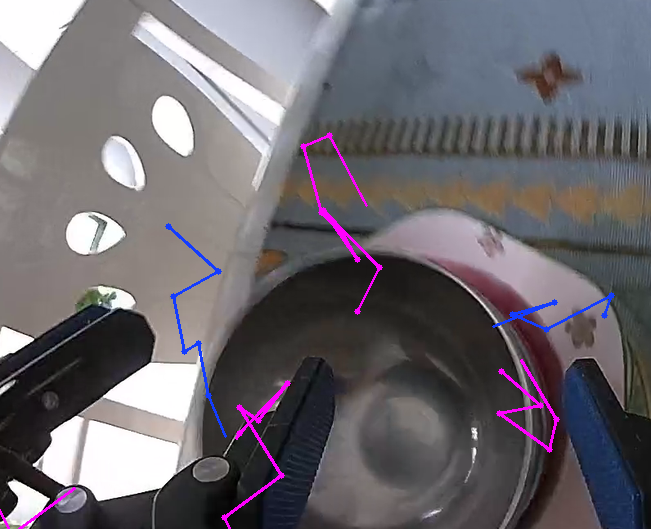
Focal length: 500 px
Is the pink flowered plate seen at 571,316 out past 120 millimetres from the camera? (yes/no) yes
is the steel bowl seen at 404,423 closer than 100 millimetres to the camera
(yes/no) no
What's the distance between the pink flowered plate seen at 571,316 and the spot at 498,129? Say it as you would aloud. one hundred forty-three millimetres
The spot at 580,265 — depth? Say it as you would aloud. two hundred thirty-two millimetres
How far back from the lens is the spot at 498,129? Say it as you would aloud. two hundred eighty-five millimetres
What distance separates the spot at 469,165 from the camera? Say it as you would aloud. two hundred eighty-six millimetres
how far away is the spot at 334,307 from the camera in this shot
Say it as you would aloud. one hundred sixty-seven millimetres
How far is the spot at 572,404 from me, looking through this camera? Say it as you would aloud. ninety-seven millimetres
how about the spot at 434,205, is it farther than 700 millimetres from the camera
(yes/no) no
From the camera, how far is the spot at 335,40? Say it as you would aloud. three hundred ninety-four millimetres
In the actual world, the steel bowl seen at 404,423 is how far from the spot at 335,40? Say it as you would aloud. three hundred thirty-two millimetres
